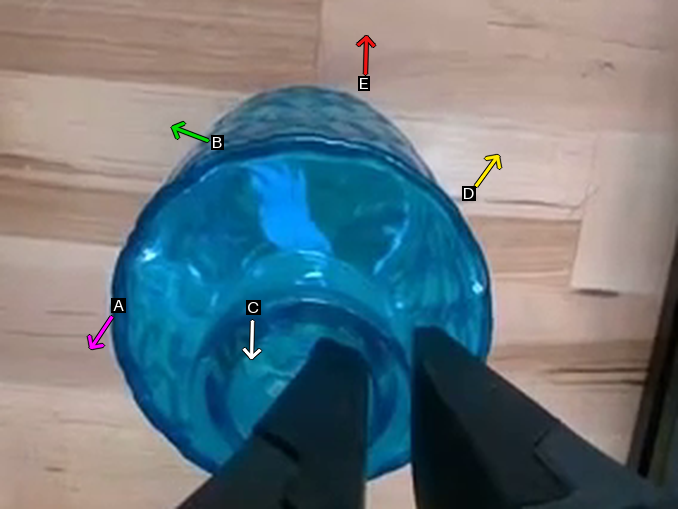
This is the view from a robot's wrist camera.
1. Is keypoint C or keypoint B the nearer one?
Keypoint C
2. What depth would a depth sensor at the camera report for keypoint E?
19.4 centimeters
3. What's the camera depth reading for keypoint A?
21.7 centimeters
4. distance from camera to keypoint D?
20.4 centimeters
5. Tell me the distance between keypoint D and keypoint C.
11.9 centimeters
